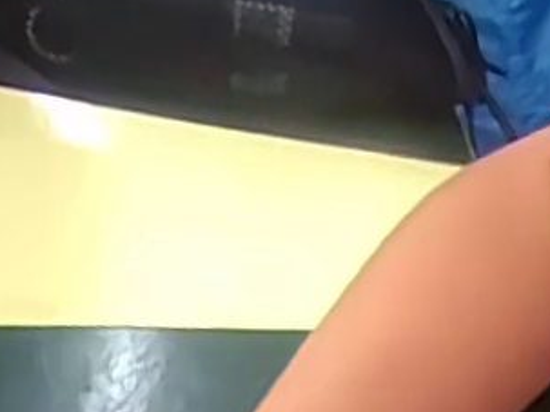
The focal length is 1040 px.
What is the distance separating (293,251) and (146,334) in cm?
18.5

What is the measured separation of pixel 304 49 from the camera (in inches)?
21.45

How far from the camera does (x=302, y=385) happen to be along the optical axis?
0.320 meters

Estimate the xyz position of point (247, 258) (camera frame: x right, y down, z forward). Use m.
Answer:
(-0.015, 0.029, 0.578)

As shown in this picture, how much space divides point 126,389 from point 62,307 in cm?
22.9

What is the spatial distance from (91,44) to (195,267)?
13.6 centimetres

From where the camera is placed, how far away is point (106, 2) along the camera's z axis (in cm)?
53.3

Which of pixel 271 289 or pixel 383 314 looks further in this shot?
pixel 271 289

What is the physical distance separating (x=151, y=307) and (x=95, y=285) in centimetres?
3.6

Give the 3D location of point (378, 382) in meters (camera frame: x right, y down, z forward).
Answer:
(0.033, 0.057, 0.336)

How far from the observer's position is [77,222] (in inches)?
22.11

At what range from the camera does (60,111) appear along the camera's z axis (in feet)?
1.702

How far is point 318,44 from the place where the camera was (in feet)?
1.789

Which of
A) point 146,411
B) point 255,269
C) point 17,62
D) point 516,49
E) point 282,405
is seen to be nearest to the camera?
point 282,405

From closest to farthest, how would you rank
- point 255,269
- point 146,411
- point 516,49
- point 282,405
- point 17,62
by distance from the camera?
1. point 282,405
2. point 146,411
3. point 17,62
4. point 255,269
5. point 516,49

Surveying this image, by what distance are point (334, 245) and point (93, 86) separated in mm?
158

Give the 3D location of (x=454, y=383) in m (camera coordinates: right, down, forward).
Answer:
(0.060, 0.059, 0.348)

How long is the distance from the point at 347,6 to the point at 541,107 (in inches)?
16.23

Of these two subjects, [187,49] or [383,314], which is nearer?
[383,314]

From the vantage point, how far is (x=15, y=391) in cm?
36.8

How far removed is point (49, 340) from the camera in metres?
0.392

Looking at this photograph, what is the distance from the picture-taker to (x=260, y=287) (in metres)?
0.591

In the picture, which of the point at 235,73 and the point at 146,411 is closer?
the point at 146,411
